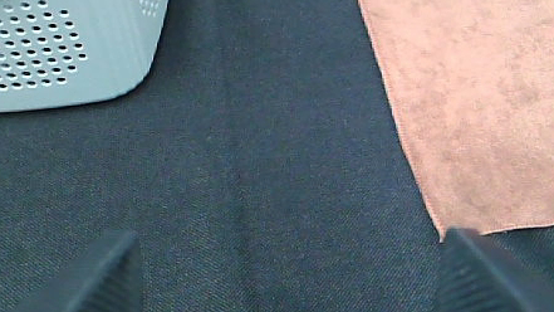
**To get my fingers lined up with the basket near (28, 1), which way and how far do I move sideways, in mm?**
154 mm to the left

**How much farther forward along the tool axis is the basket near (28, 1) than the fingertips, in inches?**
about 11.0 in

